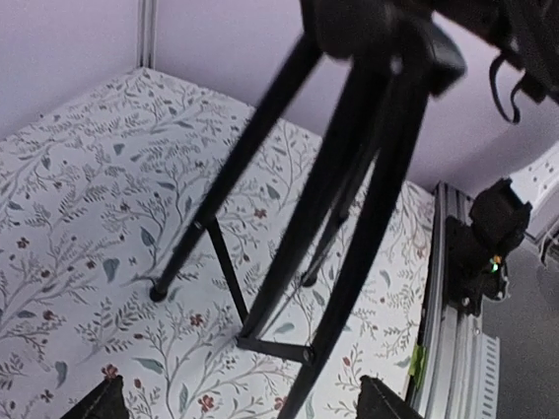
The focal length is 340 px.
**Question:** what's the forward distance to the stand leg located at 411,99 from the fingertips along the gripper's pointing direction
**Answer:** ~1.7 inches

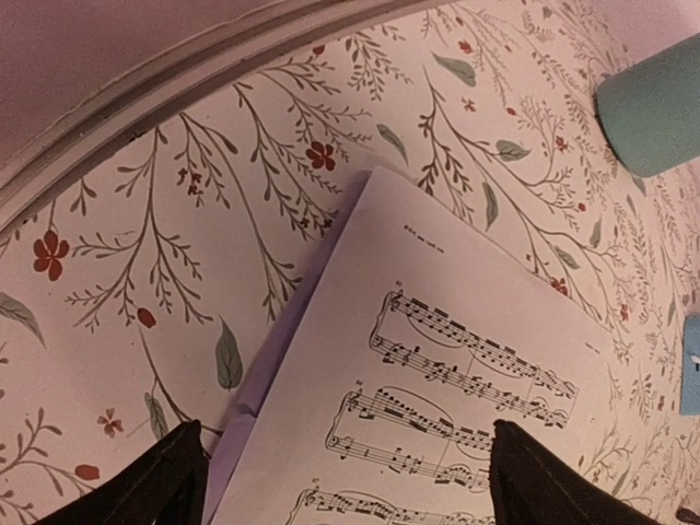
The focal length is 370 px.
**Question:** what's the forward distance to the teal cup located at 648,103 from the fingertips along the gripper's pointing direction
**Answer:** ~7.0 inches

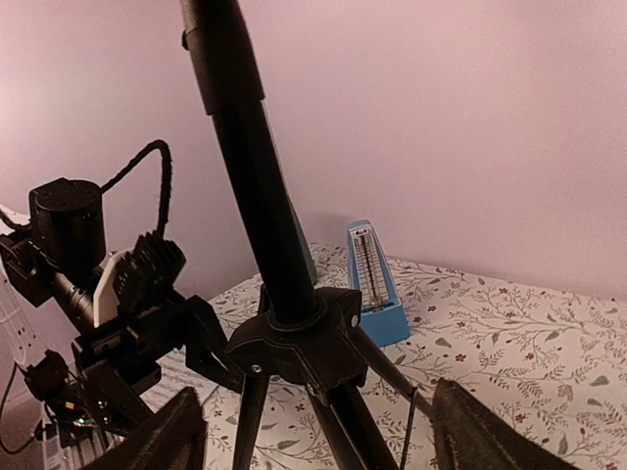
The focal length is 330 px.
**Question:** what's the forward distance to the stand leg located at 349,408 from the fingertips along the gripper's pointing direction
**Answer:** ~0.8 inches

